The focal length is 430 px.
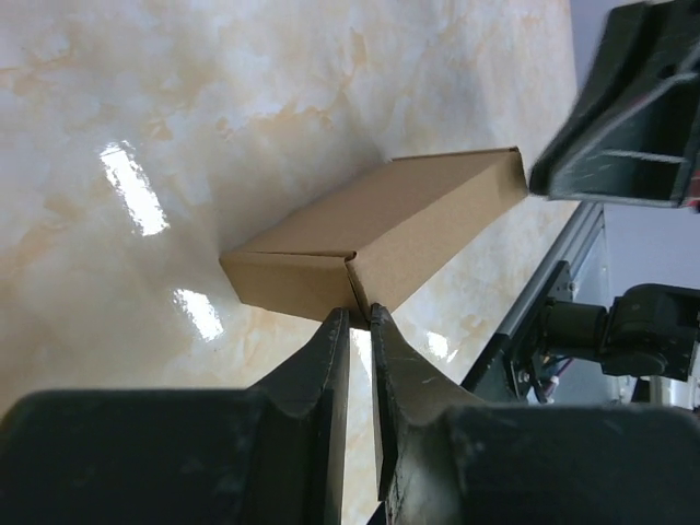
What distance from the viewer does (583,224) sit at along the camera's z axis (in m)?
0.62

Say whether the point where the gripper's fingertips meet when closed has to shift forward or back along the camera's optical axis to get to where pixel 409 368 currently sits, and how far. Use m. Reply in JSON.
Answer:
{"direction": "back", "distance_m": 0.058}

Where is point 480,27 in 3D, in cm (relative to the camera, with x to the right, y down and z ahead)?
(10.6, -19.9, 35.9)

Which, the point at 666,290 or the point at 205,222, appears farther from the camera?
the point at 666,290

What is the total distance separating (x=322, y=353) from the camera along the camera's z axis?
100 mm

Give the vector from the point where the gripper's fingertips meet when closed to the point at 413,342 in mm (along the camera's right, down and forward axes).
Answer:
(42, 40, 166)

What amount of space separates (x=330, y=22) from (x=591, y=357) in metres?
0.41

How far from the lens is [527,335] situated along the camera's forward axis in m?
0.45

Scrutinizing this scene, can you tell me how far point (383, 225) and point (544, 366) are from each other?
0.41m

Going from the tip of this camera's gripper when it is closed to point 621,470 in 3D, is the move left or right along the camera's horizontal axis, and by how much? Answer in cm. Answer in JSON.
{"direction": "right", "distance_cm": 1.8}

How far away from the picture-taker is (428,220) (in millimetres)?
162

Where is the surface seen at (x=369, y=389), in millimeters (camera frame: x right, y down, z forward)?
(9, 83, 280)

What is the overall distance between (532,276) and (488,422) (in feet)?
1.61

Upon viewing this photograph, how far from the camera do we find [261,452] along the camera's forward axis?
36 mm

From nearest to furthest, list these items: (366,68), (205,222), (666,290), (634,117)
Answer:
(205,222), (634,117), (366,68), (666,290)

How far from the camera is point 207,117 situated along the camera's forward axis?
183 millimetres

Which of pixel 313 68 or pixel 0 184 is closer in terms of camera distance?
pixel 0 184

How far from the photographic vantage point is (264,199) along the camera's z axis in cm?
20.8

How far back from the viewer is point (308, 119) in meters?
0.23

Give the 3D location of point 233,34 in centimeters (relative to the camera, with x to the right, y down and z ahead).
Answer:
(-5.5, -10.3, 19.0)

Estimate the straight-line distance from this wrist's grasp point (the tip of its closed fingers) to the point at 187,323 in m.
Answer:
0.08

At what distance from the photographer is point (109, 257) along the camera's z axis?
15.9 centimetres

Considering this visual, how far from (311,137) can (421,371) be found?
17.0 centimetres

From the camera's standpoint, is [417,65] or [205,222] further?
[417,65]

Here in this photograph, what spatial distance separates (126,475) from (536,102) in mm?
519

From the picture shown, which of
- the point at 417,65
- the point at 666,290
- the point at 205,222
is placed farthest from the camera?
the point at 666,290

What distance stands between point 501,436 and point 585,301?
0.71m
